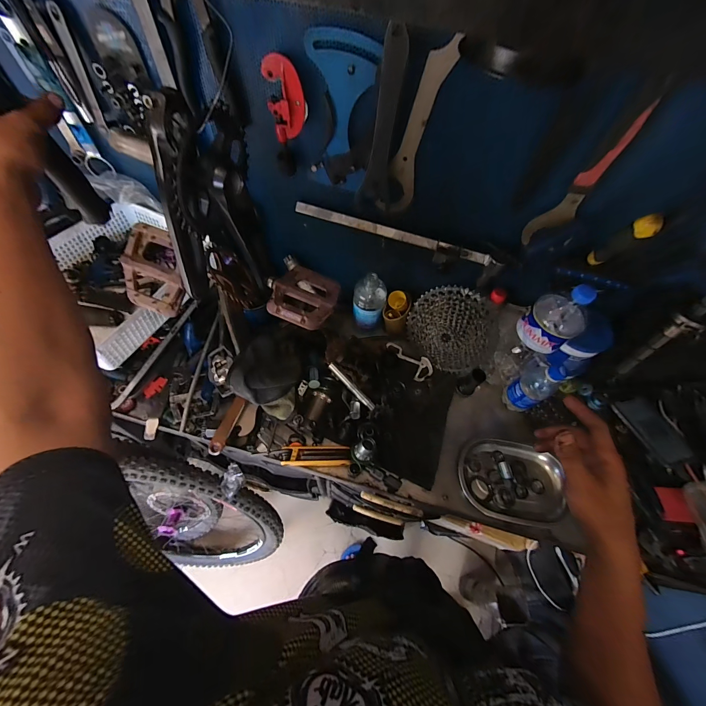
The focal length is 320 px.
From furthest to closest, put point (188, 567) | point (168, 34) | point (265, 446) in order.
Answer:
1. point (188, 567)
2. point (265, 446)
3. point (168, 34)

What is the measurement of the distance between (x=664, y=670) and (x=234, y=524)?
4.199 feet

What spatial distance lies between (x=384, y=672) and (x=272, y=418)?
1.507 ft

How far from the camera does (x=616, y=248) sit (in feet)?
1.568

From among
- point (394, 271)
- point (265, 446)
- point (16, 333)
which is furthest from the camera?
point (394, 271)

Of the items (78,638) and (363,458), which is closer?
(78,638)

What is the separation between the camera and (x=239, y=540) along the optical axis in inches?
48.17

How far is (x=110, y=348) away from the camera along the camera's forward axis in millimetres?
530

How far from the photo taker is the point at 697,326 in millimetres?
512

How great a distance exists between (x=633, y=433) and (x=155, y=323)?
978 millimetres

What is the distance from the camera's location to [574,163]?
42.8 centimetres

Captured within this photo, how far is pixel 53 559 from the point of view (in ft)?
0.579

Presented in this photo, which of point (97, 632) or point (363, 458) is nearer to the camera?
point (97, 632)

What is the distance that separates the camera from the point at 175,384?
640mm

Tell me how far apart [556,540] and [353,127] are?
0.779 m

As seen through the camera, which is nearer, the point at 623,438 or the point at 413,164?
the point at 413,164

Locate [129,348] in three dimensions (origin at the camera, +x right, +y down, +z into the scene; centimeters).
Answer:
(-40.4, -0.7, 57.2)

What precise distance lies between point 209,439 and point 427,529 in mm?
1041

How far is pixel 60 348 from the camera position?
0.272 m

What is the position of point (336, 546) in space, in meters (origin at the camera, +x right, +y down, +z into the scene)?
(-0.068, 0.782, 1.262)

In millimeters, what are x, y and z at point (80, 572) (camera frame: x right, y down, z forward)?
(-157, 127, 180)

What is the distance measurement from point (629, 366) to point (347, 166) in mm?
668

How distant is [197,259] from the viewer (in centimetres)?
38.7
